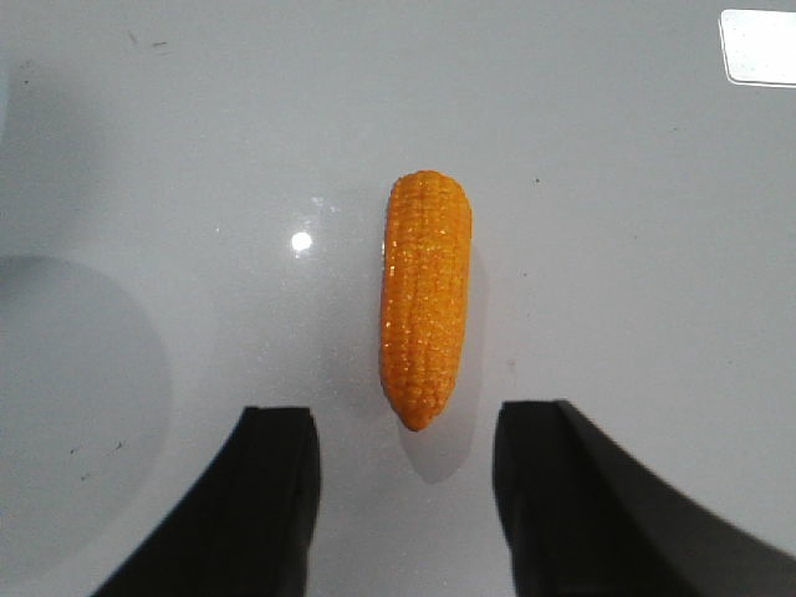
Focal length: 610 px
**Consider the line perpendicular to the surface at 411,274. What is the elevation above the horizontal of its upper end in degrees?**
85

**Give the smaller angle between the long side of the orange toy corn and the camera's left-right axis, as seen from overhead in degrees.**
86

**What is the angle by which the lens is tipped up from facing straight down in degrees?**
26

